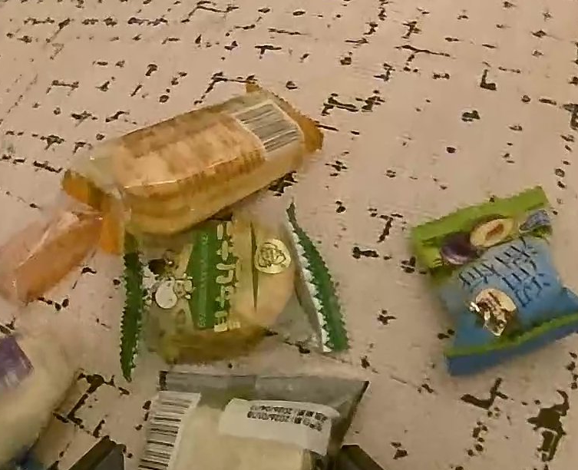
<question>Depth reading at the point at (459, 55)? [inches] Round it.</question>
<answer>10 inches.</answer>
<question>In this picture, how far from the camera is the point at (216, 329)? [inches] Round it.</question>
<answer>7 inches.</answer>
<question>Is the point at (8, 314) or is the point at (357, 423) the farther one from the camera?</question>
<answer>The point at (8, 314).</answer>
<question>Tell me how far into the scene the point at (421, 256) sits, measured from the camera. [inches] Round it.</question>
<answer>7 inches.</answer>
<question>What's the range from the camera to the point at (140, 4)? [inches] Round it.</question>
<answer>14 inches.</answer>
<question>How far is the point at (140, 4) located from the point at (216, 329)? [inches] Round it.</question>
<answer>10 inches.</answer>
